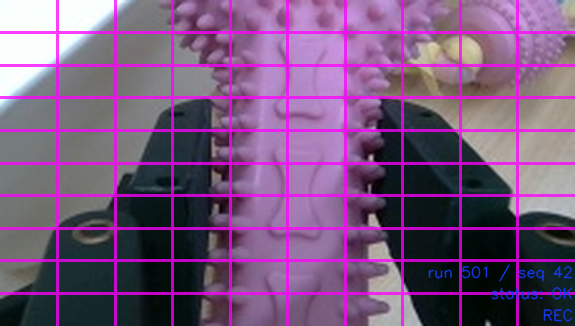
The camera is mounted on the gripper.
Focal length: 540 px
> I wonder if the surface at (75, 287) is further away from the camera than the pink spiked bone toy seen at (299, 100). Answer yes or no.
no
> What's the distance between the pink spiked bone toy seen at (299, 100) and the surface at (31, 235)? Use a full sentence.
The vector from the pink spiked bone toy seen at (299, 100) to the surface at (31, 235) has a length of 15.7 cm.
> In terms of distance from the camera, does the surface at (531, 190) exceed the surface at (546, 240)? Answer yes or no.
yes
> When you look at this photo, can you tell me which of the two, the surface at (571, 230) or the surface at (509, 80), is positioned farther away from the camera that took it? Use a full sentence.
Between the surface at (571, 230) and the surface at (509, 80), the greater distance from the camera belongs to the surface at (509, 80).
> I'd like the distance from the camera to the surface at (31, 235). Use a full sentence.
The camera's distance to the surface at (31, 235) comes out to 20.2 cm.
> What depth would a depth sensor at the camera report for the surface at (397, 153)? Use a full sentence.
The camera sees the surface at (397, 153) at a depth of 9.1 cm.
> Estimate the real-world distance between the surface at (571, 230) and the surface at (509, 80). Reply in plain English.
Straight-line distance, the surface at (571, 230) to the surface at (509, 80): 23.2 cm.
